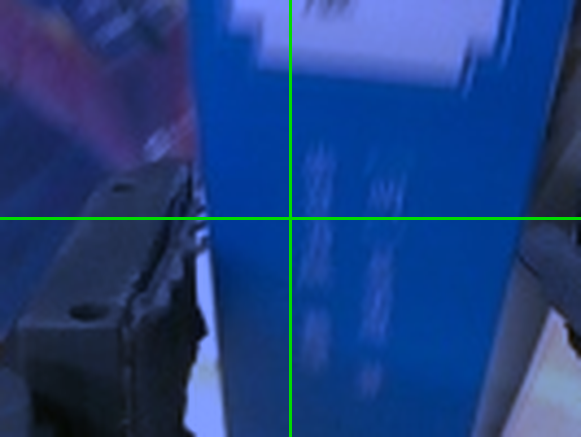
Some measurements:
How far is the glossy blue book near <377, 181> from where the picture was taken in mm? 73 mm.
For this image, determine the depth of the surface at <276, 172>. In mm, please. 74 mm.
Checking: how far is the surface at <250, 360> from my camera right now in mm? 89 mm.
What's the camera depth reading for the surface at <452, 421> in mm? 90 mm.
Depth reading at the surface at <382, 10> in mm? 78 mm.
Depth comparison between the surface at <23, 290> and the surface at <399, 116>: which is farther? The surface at <23, 290>.
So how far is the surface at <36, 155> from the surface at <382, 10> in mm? 139 mm.
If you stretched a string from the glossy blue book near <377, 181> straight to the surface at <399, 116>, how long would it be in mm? 6 mm.
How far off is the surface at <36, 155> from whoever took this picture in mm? 203 mm.
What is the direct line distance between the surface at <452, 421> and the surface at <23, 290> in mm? 138 mm.
